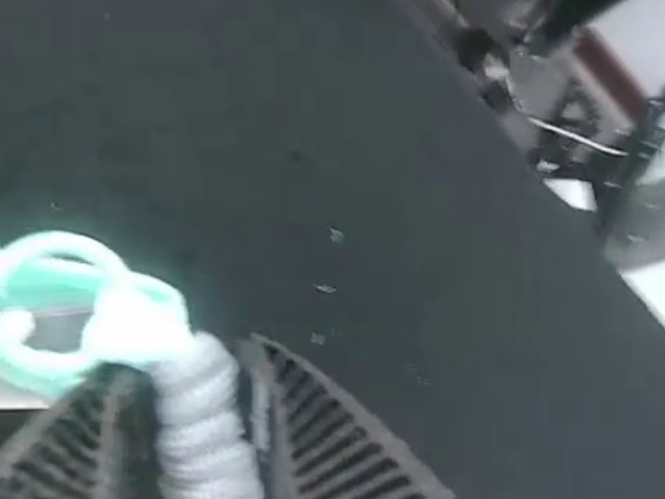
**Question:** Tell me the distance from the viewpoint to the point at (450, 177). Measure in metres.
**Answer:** It's roughly 0.454 metres from the lens.

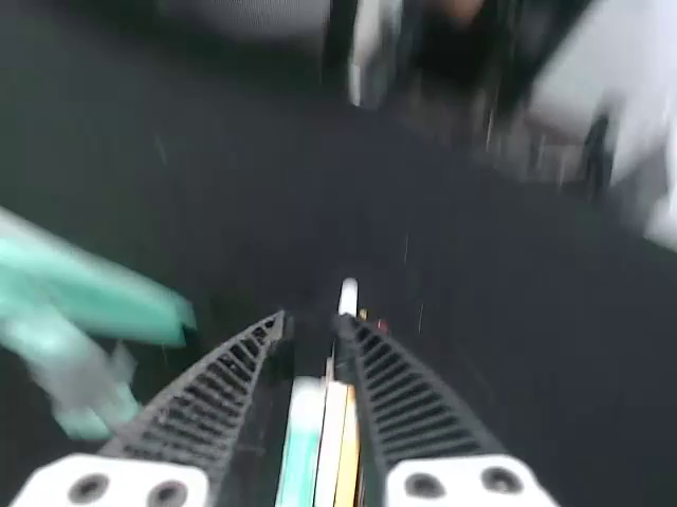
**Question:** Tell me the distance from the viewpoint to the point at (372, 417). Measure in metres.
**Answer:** It's roughly 0.092 metres from the lens.

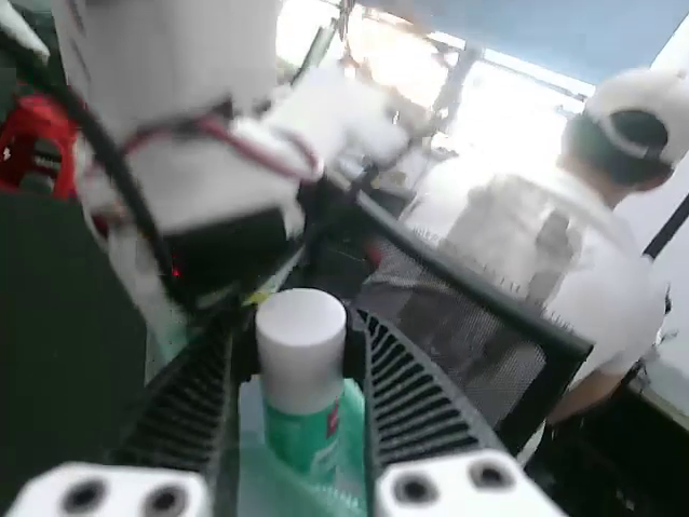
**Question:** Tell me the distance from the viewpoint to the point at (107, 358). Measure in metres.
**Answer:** It's roughly 0.396 metres from the lens.

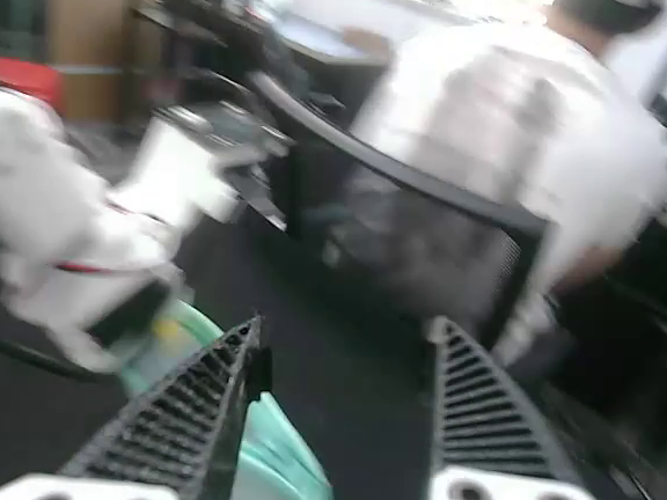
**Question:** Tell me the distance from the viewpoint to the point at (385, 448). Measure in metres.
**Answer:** It's roughly 0.436 metres from the lens.

